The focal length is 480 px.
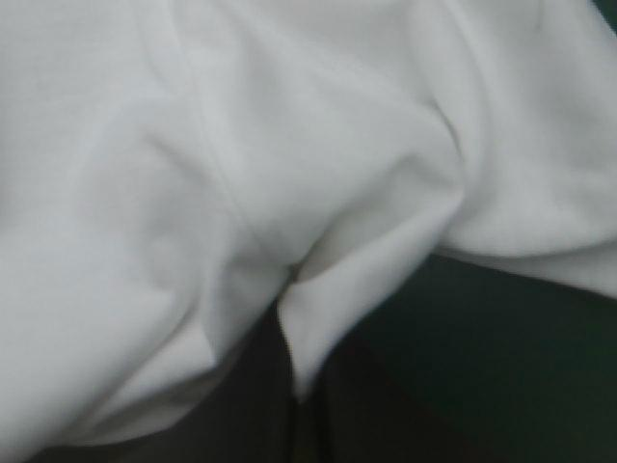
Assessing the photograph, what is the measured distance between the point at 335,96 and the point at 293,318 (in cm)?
5.4

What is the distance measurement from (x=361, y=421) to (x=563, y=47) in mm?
102

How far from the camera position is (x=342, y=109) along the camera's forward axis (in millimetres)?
117

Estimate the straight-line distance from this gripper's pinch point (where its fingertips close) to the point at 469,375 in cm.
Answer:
4.2

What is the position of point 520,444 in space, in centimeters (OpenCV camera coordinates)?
(5.5, 6.1, 12.4)

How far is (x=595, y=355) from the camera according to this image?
0.12 meters

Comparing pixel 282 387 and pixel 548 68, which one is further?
pixel 548 68

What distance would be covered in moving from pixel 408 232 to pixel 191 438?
6.9cm

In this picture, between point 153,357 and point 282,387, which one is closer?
point 282,387

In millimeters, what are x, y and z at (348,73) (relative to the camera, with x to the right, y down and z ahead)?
(11, -33, 118)

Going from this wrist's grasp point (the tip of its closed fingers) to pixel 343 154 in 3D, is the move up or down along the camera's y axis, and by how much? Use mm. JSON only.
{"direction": "up", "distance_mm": 44}

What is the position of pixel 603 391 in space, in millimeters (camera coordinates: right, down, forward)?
(76, 47, 123)

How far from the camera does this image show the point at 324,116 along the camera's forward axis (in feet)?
0.38

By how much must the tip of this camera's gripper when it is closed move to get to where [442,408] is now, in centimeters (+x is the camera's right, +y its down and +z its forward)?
(3.4, 2.0, 0.3)

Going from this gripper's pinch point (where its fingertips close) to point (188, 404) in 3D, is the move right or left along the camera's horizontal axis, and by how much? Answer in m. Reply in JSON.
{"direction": "left", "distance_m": 0.029}

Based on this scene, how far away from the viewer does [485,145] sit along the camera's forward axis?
0.12 m

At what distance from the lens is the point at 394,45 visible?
119 mm

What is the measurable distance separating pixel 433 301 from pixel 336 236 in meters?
0.03

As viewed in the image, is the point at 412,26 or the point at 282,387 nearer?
the point at 282,387

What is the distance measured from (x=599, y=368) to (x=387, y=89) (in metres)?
0.09

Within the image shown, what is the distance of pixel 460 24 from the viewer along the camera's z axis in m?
0.12

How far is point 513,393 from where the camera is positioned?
4.83 inches

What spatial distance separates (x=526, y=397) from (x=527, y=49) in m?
0.09

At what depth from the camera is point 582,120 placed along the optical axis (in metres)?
0.12

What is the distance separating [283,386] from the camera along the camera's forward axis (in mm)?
79
